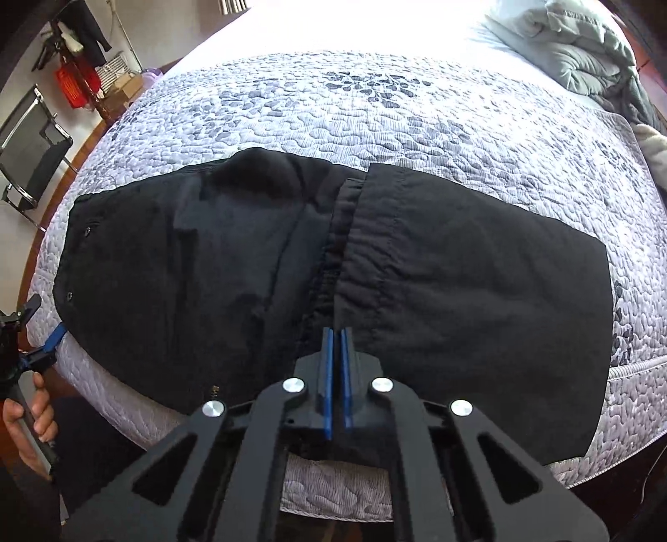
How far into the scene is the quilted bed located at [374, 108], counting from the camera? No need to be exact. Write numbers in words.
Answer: thirty centimetres
